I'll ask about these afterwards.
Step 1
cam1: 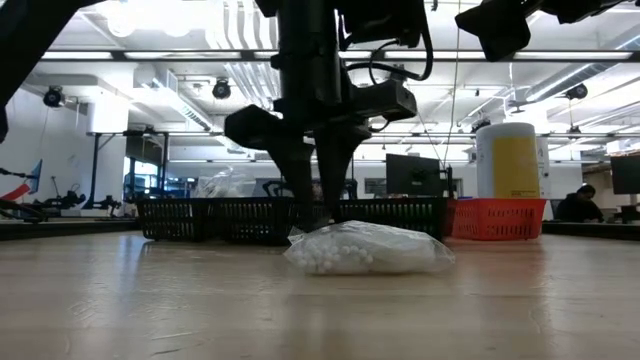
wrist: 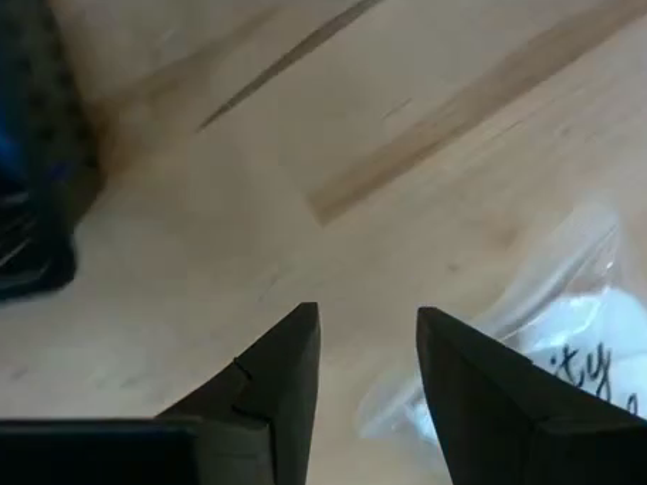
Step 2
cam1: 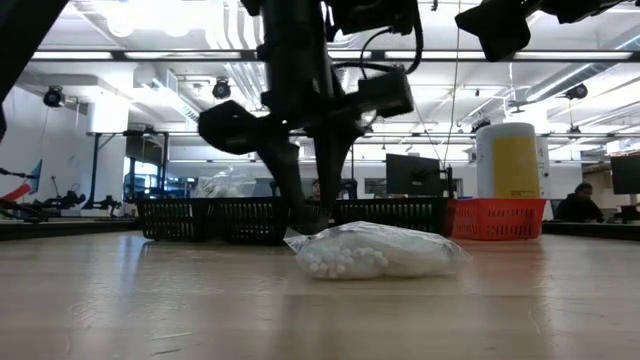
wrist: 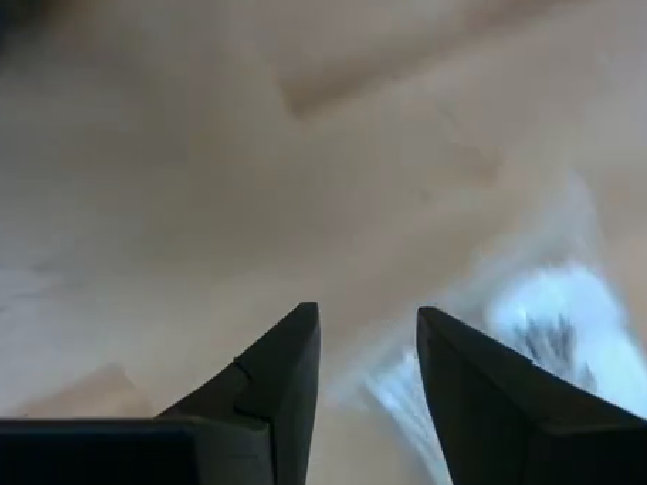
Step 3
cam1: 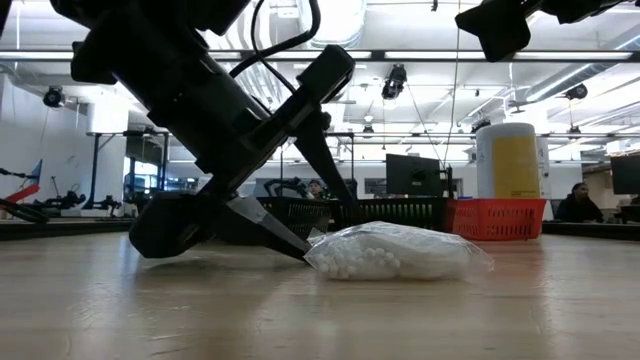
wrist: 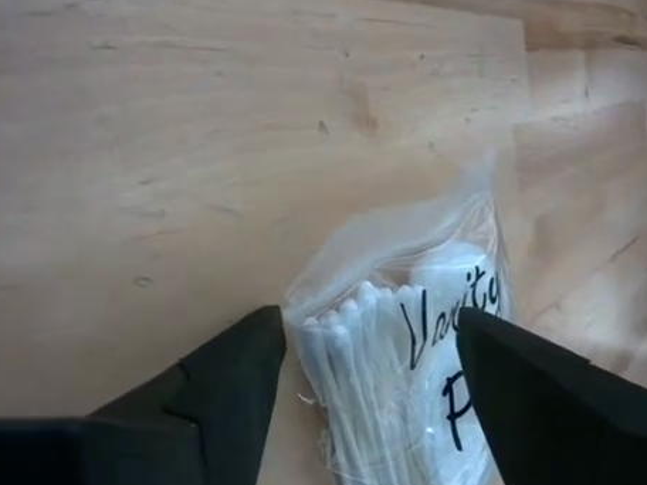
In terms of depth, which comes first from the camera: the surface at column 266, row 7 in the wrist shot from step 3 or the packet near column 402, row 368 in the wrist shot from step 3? the surface at column 266, row 7 in the wrist shot from step 3
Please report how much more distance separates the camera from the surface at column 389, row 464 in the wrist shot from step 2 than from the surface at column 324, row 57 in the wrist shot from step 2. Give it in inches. around 1.9 in
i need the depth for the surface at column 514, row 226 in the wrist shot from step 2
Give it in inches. around 5.6 in
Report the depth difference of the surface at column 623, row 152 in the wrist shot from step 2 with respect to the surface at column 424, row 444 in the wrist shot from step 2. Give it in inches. around -1.1 in
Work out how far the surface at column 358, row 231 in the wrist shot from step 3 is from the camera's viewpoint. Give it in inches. around 4.8 in
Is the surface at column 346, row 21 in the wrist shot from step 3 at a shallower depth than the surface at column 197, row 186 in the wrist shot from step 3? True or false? false
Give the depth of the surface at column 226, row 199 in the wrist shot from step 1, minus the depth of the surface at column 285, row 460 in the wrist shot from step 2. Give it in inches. 2.7 in
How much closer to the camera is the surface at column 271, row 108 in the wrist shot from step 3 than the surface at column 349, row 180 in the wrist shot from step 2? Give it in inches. 1.0 in
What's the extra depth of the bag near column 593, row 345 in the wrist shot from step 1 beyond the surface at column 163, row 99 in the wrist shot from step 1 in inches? around 0.9 in
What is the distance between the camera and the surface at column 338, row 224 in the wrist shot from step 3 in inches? around 4.7 in
